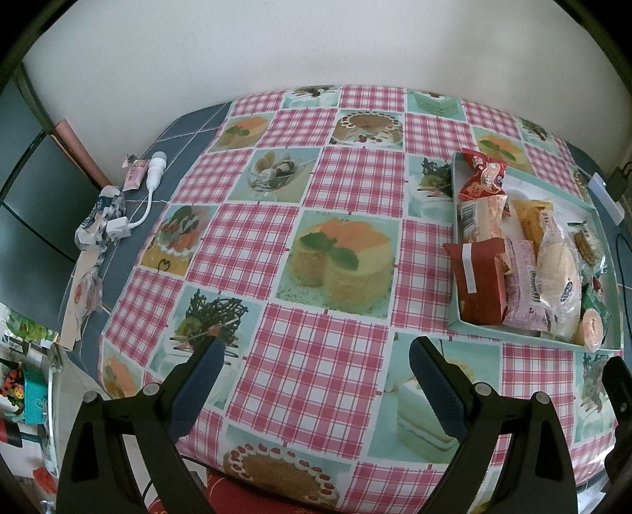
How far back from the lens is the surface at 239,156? Roughly 37.0 cm.
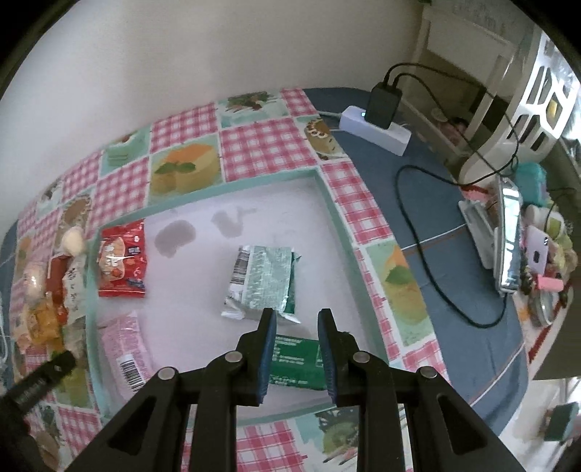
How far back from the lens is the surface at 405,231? Roughly 24.4 cm.
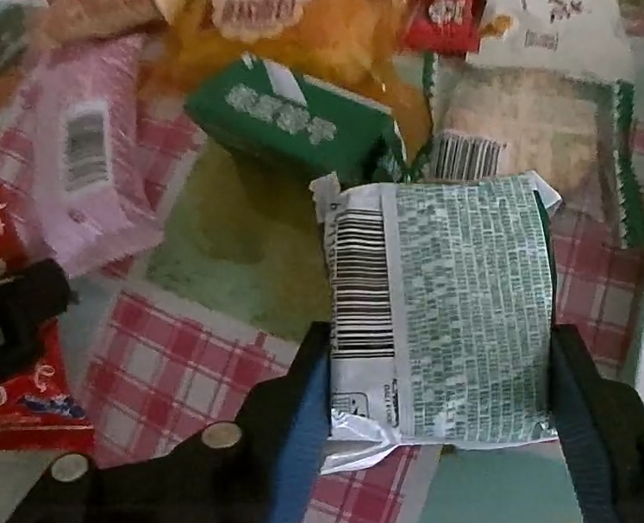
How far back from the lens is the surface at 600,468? Roughly 6.9 cm.
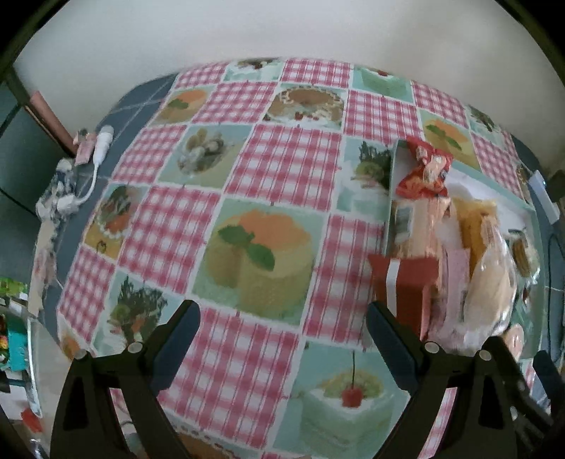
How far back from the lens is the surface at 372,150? Roughly 24.5 cm.
